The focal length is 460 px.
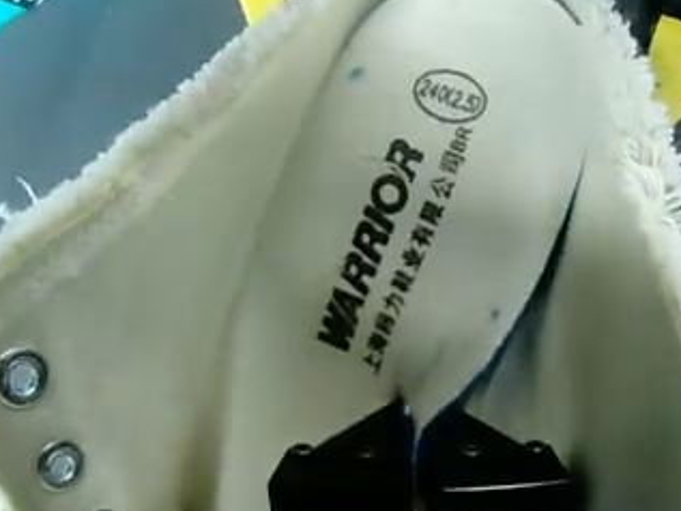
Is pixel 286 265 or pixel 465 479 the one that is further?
pixel 286 265

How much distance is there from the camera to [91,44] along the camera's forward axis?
0.200m

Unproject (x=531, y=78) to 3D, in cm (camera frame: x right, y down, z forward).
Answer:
(4.0, -3.9, 8.7)

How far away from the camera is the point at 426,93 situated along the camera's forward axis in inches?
3.75

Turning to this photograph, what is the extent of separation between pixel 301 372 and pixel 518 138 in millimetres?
70

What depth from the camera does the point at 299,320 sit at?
0.101m

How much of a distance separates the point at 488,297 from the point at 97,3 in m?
0.257

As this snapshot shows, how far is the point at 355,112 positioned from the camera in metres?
0.100

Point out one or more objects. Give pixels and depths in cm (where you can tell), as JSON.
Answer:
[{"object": "shoe", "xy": [662, 344]}, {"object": "insole", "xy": [404, 211], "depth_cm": 9.7}]

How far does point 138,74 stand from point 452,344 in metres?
0.172

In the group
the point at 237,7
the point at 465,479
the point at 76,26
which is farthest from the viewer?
the point at 76,26

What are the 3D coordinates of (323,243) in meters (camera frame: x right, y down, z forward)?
(-0.004, -0.003, 0.102)

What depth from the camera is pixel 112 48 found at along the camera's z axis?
0.620ft

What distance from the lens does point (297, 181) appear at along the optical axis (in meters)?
0.102

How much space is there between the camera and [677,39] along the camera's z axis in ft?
0.196

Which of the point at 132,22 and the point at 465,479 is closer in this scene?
the point at 465,479

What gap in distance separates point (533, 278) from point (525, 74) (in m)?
0.045

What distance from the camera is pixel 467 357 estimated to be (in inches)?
3.72
